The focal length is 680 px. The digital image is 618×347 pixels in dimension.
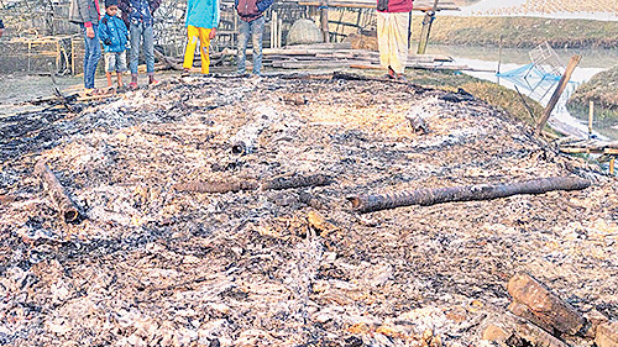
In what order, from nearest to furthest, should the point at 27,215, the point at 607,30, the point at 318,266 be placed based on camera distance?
1. the point at 318,266
2. the point at 27,215
3. the point at 607,30

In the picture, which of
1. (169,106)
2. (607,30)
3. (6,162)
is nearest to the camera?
(6,162)

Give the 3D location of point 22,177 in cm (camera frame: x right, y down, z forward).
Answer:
(-243, 3, 570)

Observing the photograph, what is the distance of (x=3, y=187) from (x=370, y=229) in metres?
3.10

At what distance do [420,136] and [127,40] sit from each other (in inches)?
194

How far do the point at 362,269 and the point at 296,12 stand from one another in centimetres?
1623

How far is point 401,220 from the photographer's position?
4.77 m

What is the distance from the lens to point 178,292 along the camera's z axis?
11.9ft

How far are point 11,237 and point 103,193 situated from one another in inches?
37.6

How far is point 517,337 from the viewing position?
323cm

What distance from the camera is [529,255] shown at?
427 centimetres

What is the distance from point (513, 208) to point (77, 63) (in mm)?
9681

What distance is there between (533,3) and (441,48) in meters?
17.8

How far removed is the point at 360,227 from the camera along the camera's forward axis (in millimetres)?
4565

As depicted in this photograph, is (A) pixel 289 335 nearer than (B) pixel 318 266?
Yes

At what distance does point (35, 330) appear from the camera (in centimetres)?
325

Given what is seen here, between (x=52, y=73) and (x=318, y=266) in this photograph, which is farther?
(x=52, y=73)

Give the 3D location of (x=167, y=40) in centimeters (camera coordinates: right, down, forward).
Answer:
(-328, -309, 1555)

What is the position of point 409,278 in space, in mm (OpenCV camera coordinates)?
(568, 593, 3850)

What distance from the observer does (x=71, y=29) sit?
1427 cm

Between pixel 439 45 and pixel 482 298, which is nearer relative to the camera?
pixel 482 298

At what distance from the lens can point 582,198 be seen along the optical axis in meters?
5.35

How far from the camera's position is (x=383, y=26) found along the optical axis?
10165 millimetres
